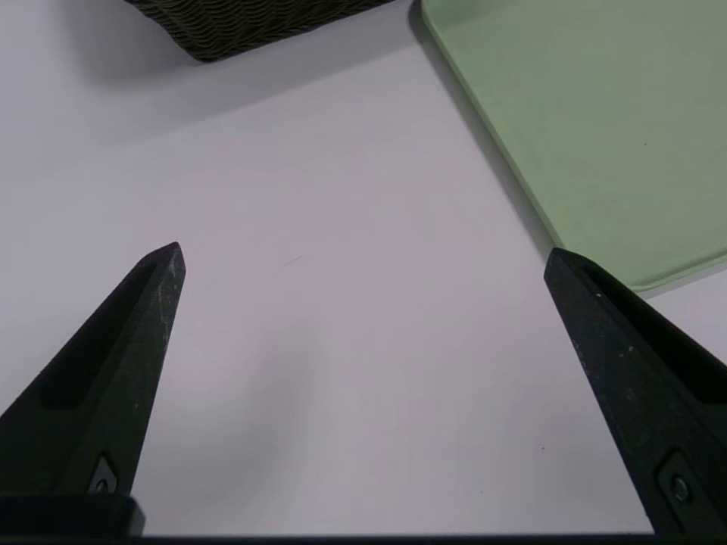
Input: How far from point (x=249, y=475) is point (x=433, y=70), in inches? Roughly is fine.
Output: 11
Input: How far from point (x=699, y=506) is point (x=574, y=441), in inches? Roughly is fine.
Output: 8
Input: How far from point (x=145, y=453) is point (x=717, y=482), in inches? Roughly is fine.
Output: 10
Input: What's the depth of point (x=145, y=453) in this frame, in inches? Roughly is fine.
Output: 10
